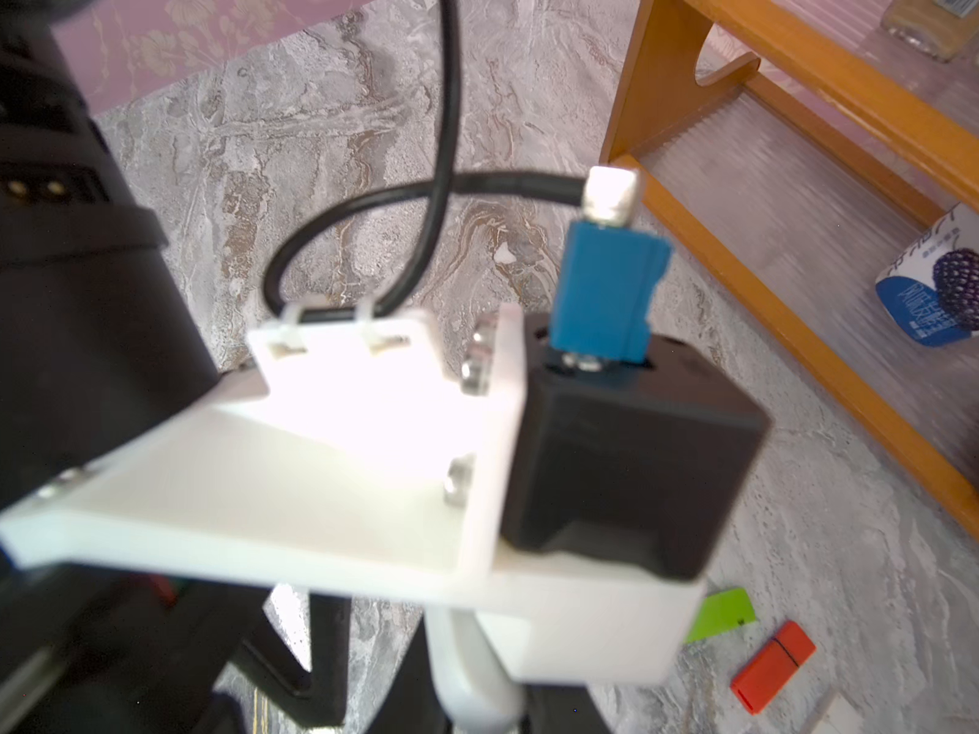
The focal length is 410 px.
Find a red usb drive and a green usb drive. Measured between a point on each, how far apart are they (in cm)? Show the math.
Red usb drive: pixel (771, 664), depth: about 24.4 cm
Green usb drive: pixel (721, 613), depth: about 25.3 cm
Difference across the image: about 3.4 cm
Depth difference = 25.3 - 24.4 = 0.9 cm
Straight-line distance = sqrt(difference across the image^2 + depth difference^2) = sqrt(3.4^2 + 0.9^2) = 3.5 cm
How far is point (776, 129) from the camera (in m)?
0.395
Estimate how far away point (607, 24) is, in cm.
46.8
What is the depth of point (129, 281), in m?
0.068
